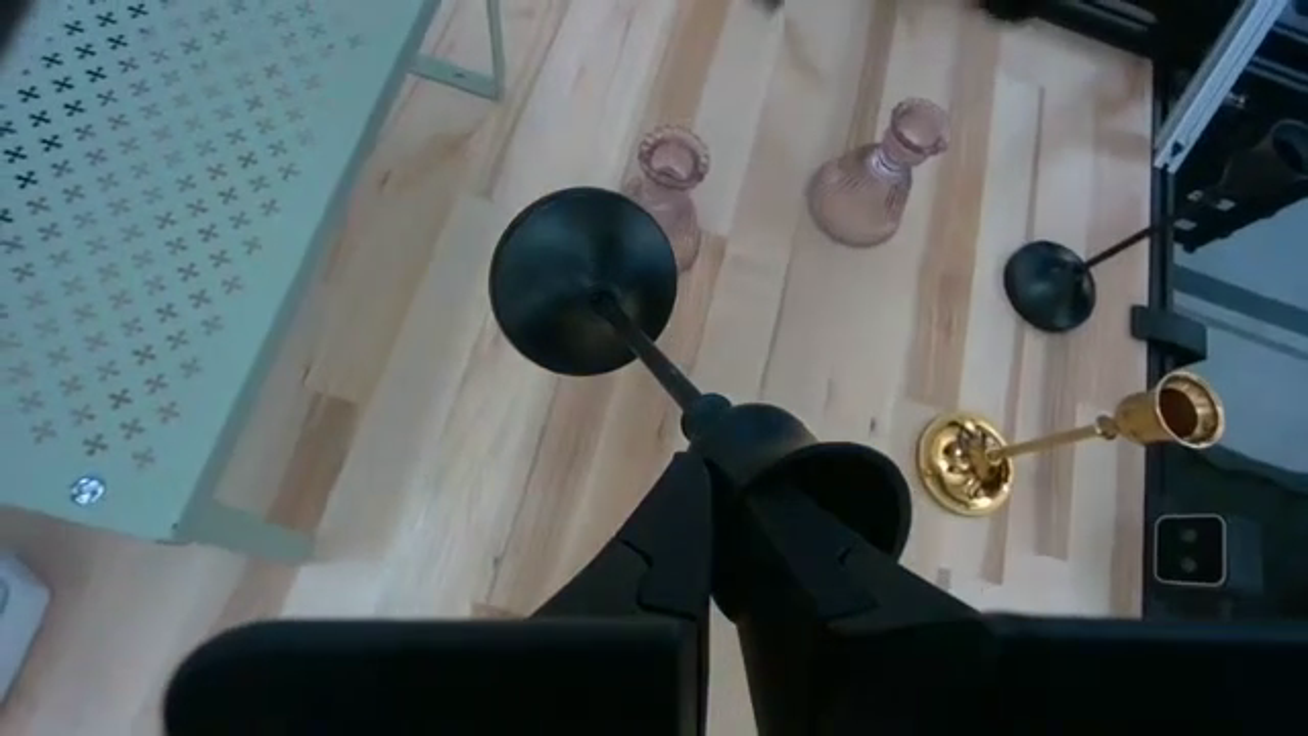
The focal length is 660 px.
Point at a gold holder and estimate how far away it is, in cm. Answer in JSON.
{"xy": [1174, 411], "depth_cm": 29.4}
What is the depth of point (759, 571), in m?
0.079
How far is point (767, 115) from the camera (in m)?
0.492
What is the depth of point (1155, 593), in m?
0.426
